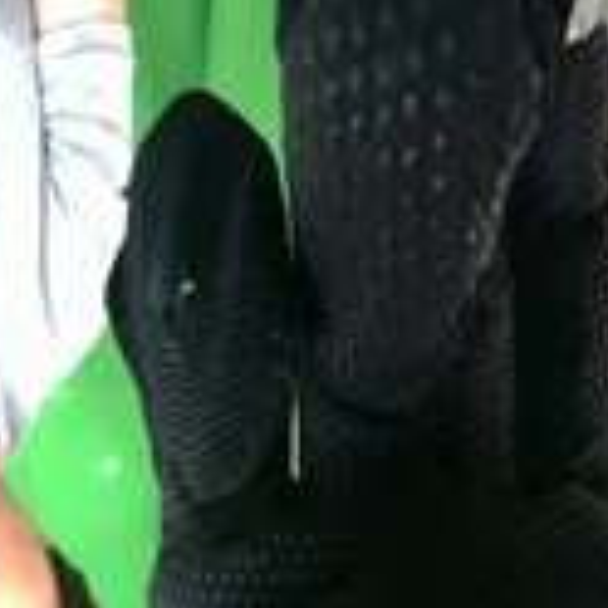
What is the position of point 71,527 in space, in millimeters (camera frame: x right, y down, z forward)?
(-389, 211, 1054)

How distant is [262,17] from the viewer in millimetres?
1201

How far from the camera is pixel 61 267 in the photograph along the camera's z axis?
0.58m

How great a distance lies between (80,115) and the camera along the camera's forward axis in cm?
55.6

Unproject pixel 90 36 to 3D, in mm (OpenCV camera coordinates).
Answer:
(-197, -143, 552)

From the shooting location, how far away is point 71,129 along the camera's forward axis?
555 millimetres

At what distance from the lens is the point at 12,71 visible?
0.54 meters

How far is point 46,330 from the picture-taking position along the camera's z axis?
60.0 cm

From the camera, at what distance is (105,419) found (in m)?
1.07

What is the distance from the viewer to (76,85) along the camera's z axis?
0.55m

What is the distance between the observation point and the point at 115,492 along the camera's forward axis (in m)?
1.08
